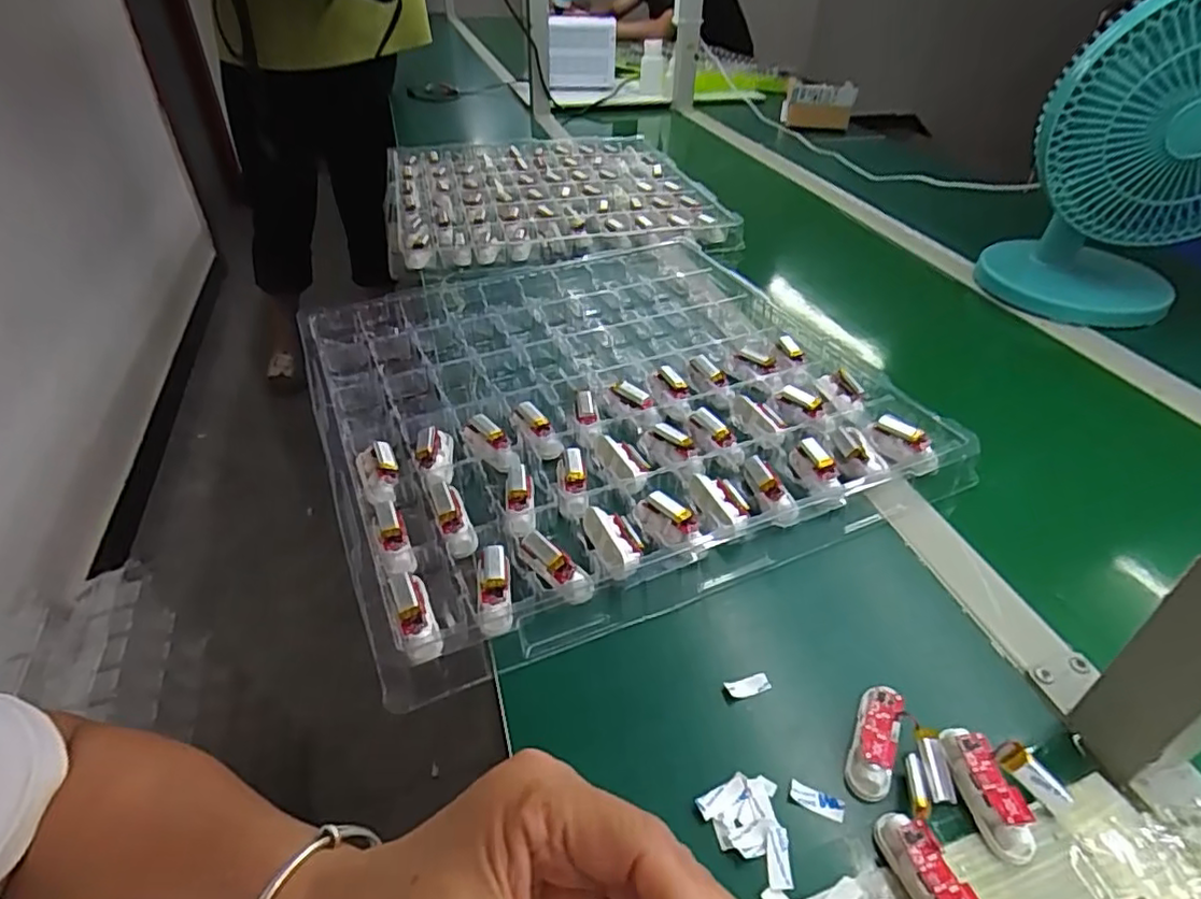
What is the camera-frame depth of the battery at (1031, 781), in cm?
32.4
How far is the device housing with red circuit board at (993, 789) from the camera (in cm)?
32.5
